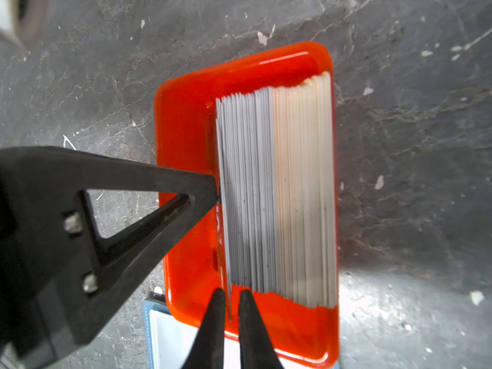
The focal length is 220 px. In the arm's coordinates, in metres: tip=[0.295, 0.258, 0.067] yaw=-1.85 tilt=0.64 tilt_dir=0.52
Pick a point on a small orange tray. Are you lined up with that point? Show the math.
Small orange tray: at (186, 131)
Going straight down, the gripper lands at: (239, 288)
Gap right in the picture ≈ -0.046 m
Gap up in the picture ≈ 0.075 m
Picture right, in the arm's axes = (cos(yaw), sin(yaw)) = (cos(-1.85), sin(-1.85)) = (-0.276, -0.961)
Picture up, in the arm's axes = (-sin(yaw), cos(yaw)) = (0.961, -0.276)
Move = gap right × picture right + gap up × picture up = -0.046 × (-0.276, -0.961) + 0.075 × (0.961, -0.276) = (0.085, 0.024) m
Target = tip + move = (0.295, 0.258) + (0.085, 0.024) = (0.380, 0.282) m
Distance to move = √(0.085² + 0.024²) = 0.088 m
Lined up (within 0.02 m)? 0.088 ≥ 0.02, so no
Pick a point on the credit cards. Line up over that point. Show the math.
Credit cards: at (279, 181)
Going straight down, the gripper lands at: (239, 288)
Gap right in the picture ≈ 0.019 m
Gap up in the picture ≈ 0.048 m
Picture right, in the arm's axes = (cos(yaw), sin(yaw)) = (cos(-1.85), sin(-1.85)) = (-0.276, -0.961)
Picture up, in the arm's axes = (-sin(yaw), cos(yaw)) = (0.961, -0.276)
Move = gap right × picture right + gap up × picture up = 0.019 × (-0.276, -0.961) + 0.048 × (0.961, -0.276) = (0.041, -0.032) m
Target = tip + move = (0.295, 0.258) + (0.041, -0.032) = (0.336, 0.226) m
Distance to move = √(0.041² + (-0.032)²) = 0.052 m
Lined up before moving (within 0.02 m)? 0.052 ≥ 0.02, so no
